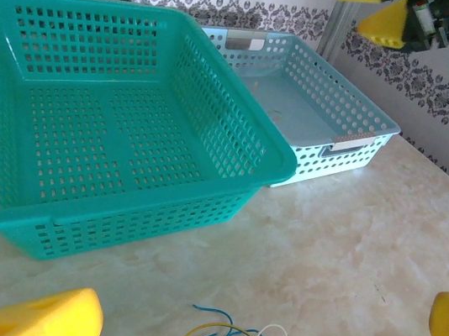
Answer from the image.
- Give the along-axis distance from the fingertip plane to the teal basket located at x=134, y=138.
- 33cm.
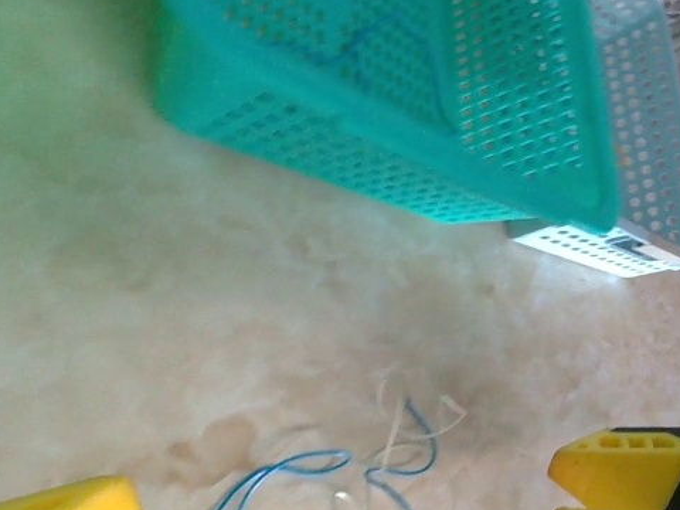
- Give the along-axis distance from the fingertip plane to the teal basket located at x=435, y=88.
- 35cm.
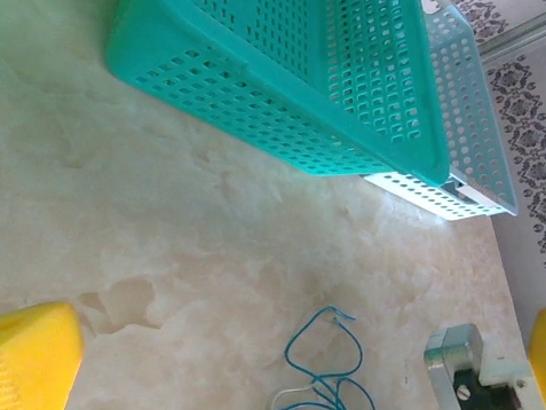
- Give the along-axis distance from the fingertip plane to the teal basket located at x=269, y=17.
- 36cm.
